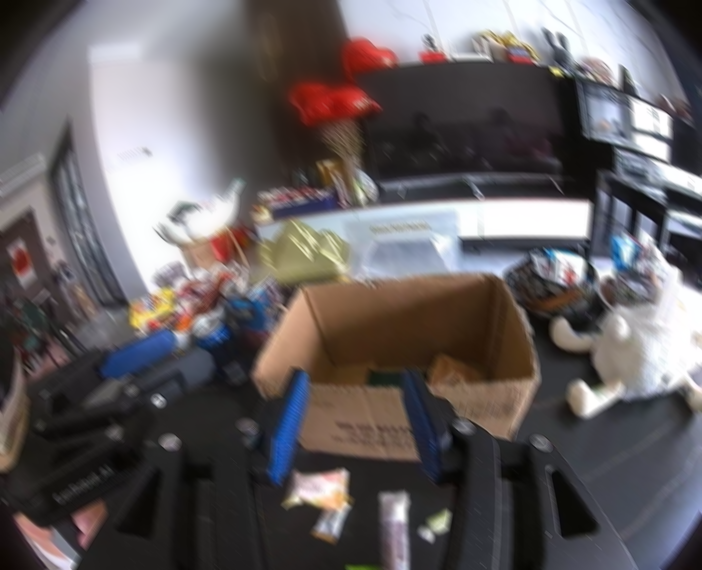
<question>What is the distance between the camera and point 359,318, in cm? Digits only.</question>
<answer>34.3</answer>
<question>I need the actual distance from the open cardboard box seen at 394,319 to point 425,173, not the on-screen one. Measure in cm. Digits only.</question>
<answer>138.7</answer>
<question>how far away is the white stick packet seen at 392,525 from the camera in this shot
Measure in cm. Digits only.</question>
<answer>19.2</answer>
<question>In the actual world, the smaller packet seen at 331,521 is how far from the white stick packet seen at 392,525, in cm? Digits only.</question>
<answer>6.4</answer>
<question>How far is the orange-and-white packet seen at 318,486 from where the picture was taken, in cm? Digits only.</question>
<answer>23.8</answer>
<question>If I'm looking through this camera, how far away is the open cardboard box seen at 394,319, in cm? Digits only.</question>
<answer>33.2</answer>
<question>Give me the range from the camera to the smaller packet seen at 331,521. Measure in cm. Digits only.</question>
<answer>21.0</answer>
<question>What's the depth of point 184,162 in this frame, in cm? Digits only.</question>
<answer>197.9</answer>
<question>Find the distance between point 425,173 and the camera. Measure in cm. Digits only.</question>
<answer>142.3</answer>
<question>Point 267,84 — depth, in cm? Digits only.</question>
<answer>131.9</answer>
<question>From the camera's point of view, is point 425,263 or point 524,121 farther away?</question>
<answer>point 524,121</answer>
